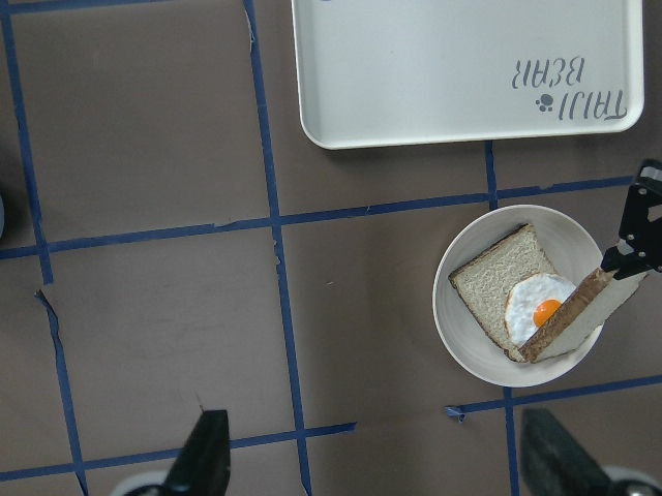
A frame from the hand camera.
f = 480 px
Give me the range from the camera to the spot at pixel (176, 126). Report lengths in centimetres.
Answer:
49.8 centimetres.
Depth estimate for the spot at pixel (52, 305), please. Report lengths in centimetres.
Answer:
50.2 centimetres.
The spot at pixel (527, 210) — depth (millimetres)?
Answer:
512 millimetres.
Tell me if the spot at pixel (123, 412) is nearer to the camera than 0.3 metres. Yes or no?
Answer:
No.
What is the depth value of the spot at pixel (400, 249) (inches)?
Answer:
20.8 inches.
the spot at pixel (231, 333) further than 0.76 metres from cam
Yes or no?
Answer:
No.
